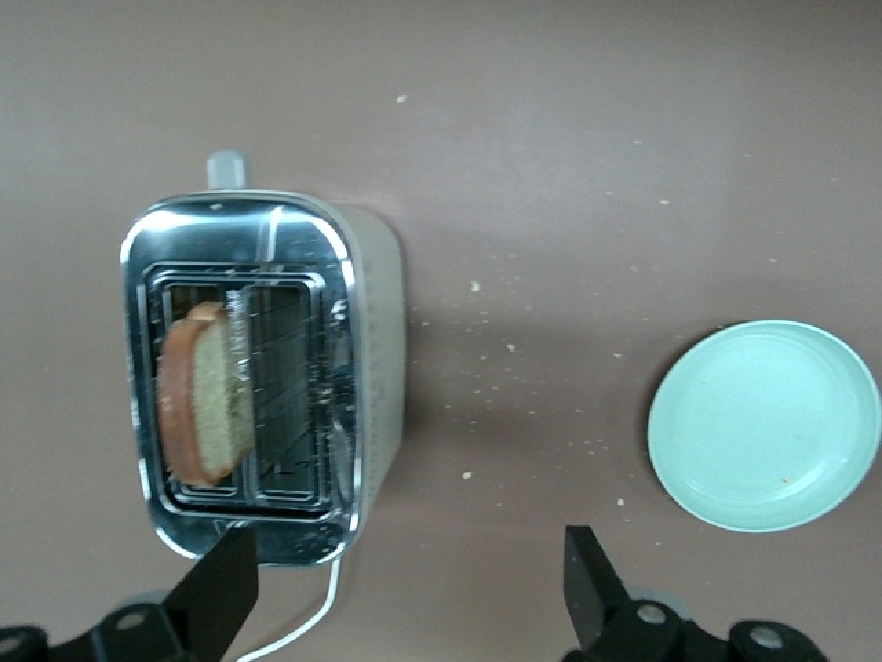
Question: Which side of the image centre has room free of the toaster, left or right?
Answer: Right

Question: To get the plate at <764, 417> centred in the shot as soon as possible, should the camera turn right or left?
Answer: Right

